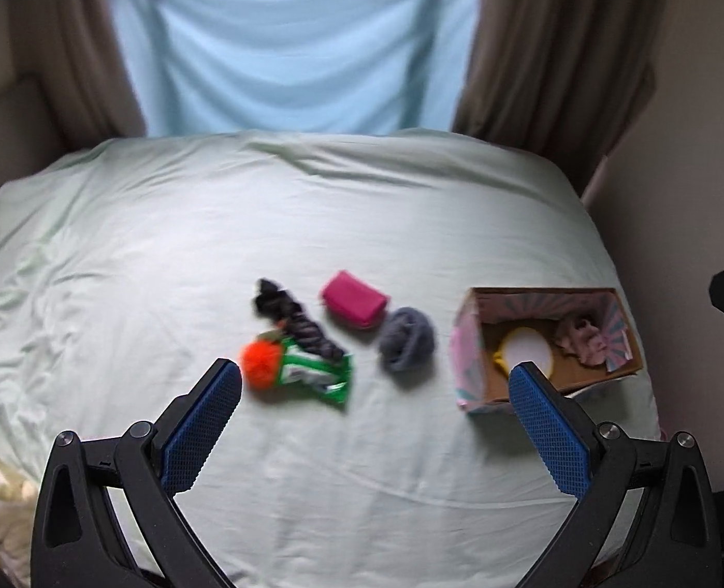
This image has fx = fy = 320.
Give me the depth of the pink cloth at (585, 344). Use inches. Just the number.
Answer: 18.7
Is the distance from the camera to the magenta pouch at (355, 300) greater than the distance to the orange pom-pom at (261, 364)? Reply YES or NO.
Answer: YES
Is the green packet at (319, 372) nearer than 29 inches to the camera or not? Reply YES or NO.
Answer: YES
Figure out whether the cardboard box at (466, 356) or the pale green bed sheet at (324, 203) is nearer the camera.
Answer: cardboard box
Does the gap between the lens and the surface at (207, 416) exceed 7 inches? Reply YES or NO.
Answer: NO
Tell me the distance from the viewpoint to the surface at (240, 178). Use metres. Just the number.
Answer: 0.705
